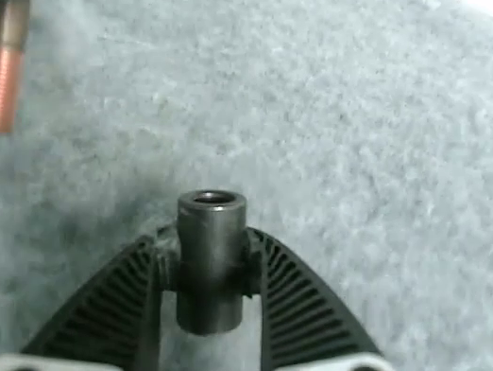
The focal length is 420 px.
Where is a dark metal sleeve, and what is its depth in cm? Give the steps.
Position in the image: (212, 216)
Edge pixels: (212, 190), (212, 333)
Size in the image = 333 − 190 = 143 px
True size ≈ 3.9 cm
Distance = focal length × true size ÷ size in the image = 420 × 3.9 ÷ 143 = 11.5 cm
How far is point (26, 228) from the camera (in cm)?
15.6
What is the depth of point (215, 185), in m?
0.188
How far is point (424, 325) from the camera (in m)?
0.173
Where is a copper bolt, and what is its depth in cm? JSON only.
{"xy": [10, 10], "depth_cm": 12.3}
